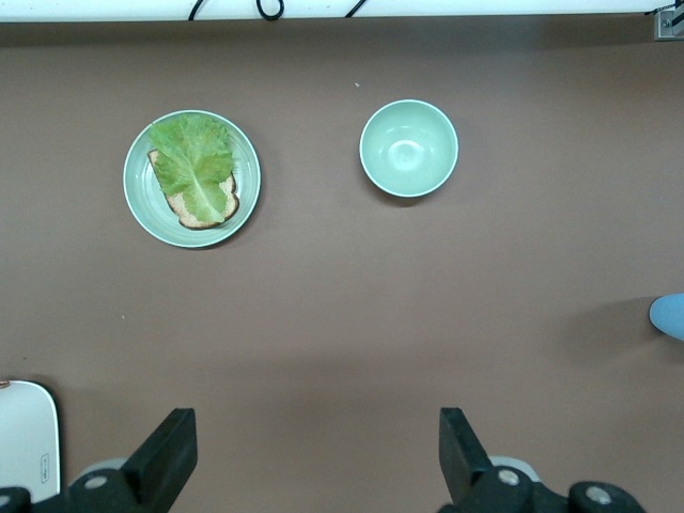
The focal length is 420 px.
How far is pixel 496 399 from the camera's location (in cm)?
61.8

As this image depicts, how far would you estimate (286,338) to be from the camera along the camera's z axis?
61.9 cm

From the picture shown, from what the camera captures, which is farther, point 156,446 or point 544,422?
point 544,422

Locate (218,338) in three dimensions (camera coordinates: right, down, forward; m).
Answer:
(-0.190, 0.116, 0.620)

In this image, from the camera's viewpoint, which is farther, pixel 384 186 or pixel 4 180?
pixel 4 180

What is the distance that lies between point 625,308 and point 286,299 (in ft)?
1.670

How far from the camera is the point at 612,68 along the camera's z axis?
2.025 feet

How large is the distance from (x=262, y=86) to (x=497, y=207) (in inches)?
15.66

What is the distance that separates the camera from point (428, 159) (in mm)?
600

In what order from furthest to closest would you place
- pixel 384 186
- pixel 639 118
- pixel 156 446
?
pixel 639 118 → pixel 384 186 → pixel 156 446

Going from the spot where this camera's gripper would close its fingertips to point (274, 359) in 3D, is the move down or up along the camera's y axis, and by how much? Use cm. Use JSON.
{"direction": "down", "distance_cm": 8.5}

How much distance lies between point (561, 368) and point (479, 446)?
0.582m

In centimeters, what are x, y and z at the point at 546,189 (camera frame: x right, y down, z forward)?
(30.2, -10.7, 61.8)

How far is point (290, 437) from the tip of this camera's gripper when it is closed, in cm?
50.3

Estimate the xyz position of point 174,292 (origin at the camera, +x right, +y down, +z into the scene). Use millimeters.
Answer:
(-257, 47, 621)

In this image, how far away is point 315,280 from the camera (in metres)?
0.619

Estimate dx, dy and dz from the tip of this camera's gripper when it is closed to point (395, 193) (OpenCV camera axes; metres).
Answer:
(0.080, -0.154, 0.404)

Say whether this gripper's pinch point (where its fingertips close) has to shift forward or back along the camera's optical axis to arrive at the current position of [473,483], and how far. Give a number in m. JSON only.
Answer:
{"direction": "back", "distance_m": 0.053}

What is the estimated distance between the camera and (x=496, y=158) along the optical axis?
61.8 centimetres

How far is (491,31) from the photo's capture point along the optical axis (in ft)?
2.031

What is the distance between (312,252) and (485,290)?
26.5 cm

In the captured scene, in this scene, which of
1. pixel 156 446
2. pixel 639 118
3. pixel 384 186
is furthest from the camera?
pixel 639 118

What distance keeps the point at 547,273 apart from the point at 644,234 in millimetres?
158

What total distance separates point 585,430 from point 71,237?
2.718 feet

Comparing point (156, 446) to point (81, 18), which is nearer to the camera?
point (156, 446)

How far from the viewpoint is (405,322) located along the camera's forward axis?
2.030 ft

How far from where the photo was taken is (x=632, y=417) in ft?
2.025
